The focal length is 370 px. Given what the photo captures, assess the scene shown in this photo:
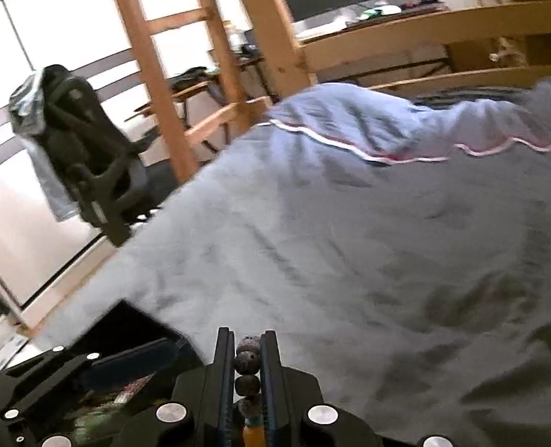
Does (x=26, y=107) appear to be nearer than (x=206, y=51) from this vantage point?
Yes

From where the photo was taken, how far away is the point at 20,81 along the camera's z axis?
5.717ft

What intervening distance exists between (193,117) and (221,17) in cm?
161.6

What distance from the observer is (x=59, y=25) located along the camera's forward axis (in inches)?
76.11

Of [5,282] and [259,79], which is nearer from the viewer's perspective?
[5,282]

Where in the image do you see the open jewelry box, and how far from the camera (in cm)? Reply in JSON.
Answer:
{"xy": [123, 325], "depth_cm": 36.4}

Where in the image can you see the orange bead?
[253,439]

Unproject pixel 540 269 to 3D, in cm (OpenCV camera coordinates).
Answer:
(23.0, 3.4, 26.0)

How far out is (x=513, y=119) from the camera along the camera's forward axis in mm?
458

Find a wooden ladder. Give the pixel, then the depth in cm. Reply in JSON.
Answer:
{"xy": [153, 22], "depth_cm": 66.3}

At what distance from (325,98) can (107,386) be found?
1.922 ft

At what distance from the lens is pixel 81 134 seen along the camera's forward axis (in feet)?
4.368

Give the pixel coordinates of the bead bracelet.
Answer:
[247,367]

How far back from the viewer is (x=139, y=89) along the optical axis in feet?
8.089

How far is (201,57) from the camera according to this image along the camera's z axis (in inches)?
92.00

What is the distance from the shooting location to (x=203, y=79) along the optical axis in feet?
6.078

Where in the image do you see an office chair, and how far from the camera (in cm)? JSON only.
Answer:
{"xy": [81, 154], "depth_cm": 138.6}

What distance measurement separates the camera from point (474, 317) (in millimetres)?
269

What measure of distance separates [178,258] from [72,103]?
115.4 cm

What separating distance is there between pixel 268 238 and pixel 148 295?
16.5 cm

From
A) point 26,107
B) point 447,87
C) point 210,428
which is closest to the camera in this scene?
point 210,428

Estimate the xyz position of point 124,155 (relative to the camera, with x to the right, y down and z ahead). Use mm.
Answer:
(-606, -287, 1408)
